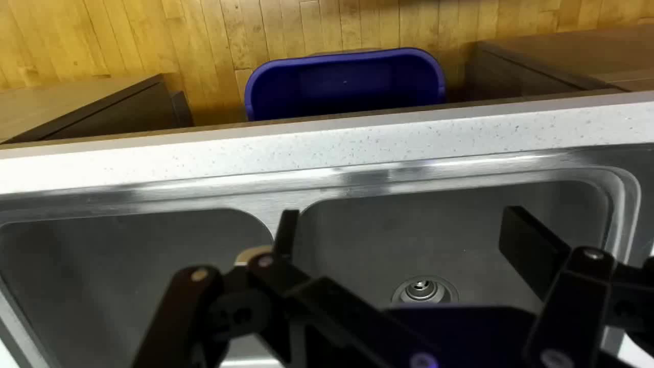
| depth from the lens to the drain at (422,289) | 0.626 m. |
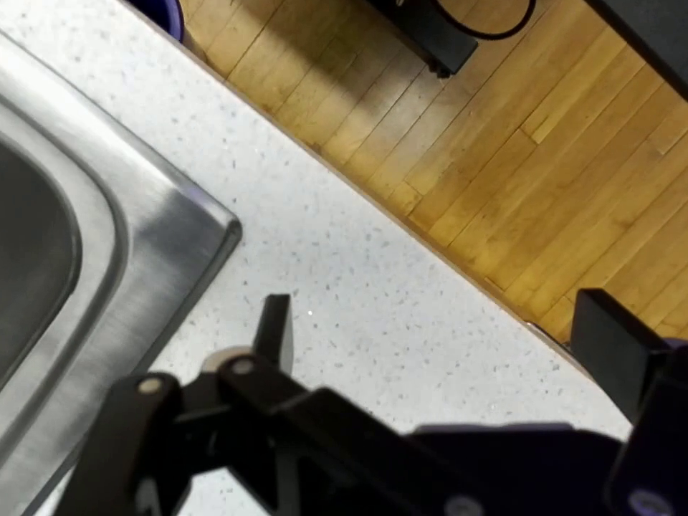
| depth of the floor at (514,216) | 1.169 m. |
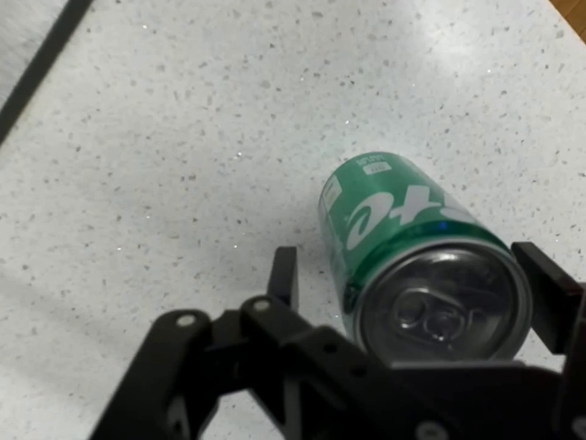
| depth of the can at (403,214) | 0.144 m. |
